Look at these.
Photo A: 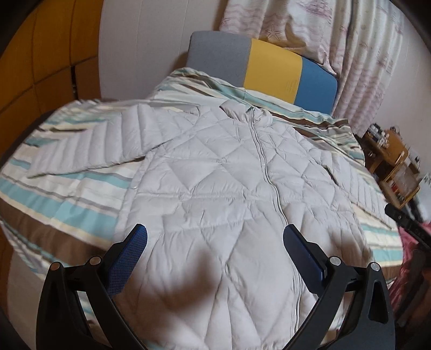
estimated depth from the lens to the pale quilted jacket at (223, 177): 29.0 cm.
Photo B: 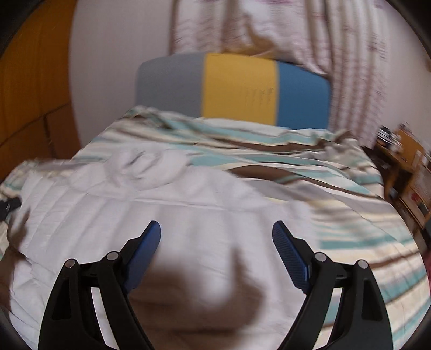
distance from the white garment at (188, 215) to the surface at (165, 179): 8.4 cm.
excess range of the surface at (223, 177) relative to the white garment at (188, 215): 6.3 cm.
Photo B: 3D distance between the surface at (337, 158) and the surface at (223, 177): 68.5 cm.
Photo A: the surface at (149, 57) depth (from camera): 103.7 cm.
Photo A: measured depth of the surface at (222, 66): 85.9 cm.
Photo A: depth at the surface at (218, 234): 21.0 cm.
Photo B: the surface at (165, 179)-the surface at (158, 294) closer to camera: The surface at (158, 294).
